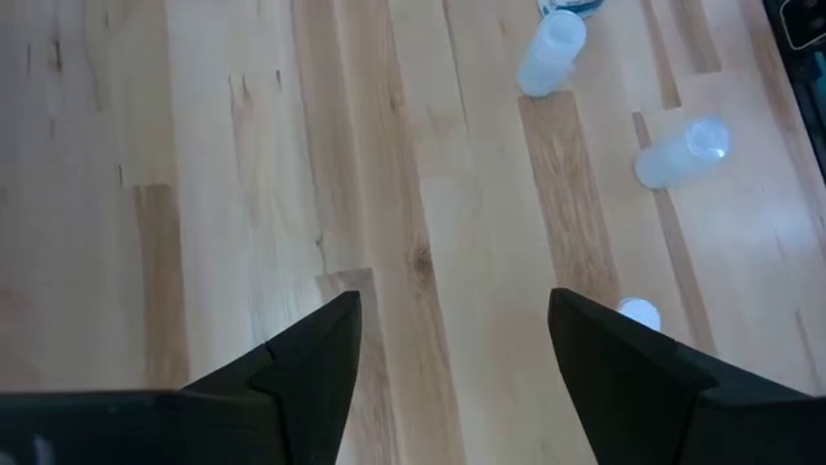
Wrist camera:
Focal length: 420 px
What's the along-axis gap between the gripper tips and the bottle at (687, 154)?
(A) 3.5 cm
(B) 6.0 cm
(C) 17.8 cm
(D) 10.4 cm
(C)

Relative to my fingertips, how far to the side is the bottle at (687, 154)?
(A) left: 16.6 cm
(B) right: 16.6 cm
(B)

